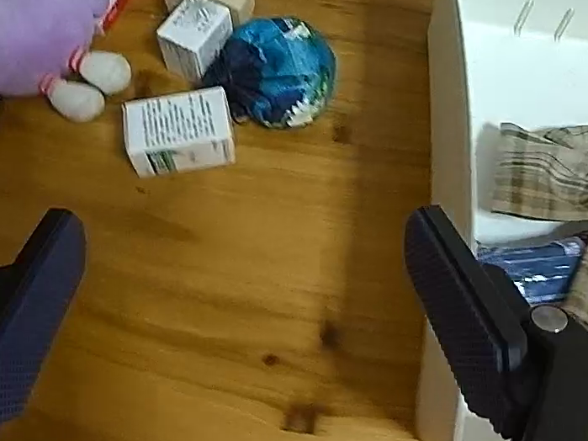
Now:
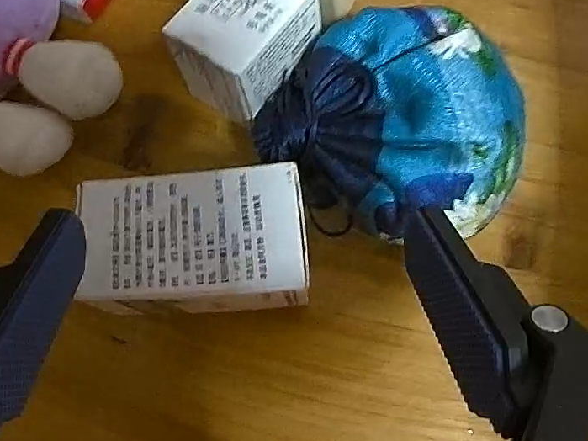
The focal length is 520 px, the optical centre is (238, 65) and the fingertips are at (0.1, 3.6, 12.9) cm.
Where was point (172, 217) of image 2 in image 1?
[170, 113]
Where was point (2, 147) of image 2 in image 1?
[70, 105]
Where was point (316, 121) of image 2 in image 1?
[231, 72]
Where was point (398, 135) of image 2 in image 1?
[269, 75]
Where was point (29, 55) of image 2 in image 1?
[85, 58]
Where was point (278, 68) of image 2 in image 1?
[213, 49]
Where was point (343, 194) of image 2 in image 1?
[245, 103]
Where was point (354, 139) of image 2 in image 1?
[249, 78]
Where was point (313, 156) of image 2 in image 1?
[230, 87]
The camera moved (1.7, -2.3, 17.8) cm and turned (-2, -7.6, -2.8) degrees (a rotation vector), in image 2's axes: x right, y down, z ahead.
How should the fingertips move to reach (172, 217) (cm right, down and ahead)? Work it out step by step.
Same point in image 1: (170, 113)
Lens distortion: small
Corrected for the turn = (170, 113) rotated by (2, 7.6, 2.8) degrees = (238, 93)
Shift in y = 93 − 217 = -124 px
Pixels from centre = 93 − 65 = 28 px
Depth = (focal length × move down − pixels from centre × move ahead) / shift = (520 × (-2.3) − 28 × 17.8) / (-124) = (-1196 − 498.4) / (-124) = -1694.4 / (-124) = 13.7 cm
Right of the camera = (x − centre x) × depth / focal length = (172 − 238) × 13.7 / 520 = -1.7 cm
Down from the camera = (y − centre y) × depth / focal length = (217 − 65) × 13.7 / 520 = 4.0 cm
Offset = (right, down, depth) − fingertips = (-1.7, 4.0, 13.7) − (0.1, 3.6, 12.9) = (-1.8, 0.4, 0.8) cm
Between the fingers? maybe
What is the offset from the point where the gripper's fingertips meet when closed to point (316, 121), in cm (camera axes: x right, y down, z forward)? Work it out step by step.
Same point in image 1: (231, 72)
Lens distortion: small
Corrected for the turn = (231, 72) rotated by (2, 7.6, 2.8) degrees = (300, 55)
Shift in y = 55 − 121 = -66 px
Pixels from centre = 55 − 65 = -10 px
Depth = (focal length × move down − pixels from centre × move ahead) / shift = (520 × (-2.3) − (-10) × 17.8) / (-66) = (-1196 − (-178)) / (-66) = -1018 / (-66) = 15.4 cm
Right of the camera = (x − centre x) × depth / focal length = (316 − 238) × 15.4 / 520 = 2.3 cm
Down from the camera = (y − centre y) × depth / focal length = (121 − 65) × 15.4 / 520 = 1.7 cm
Offset = (right, down, depth) − fingertips = (2.3, 1.7, 15.4) − (0.1, 3.6, 12.9) = (2.2, -1.9, 2.5) cm
Between the fingers? no
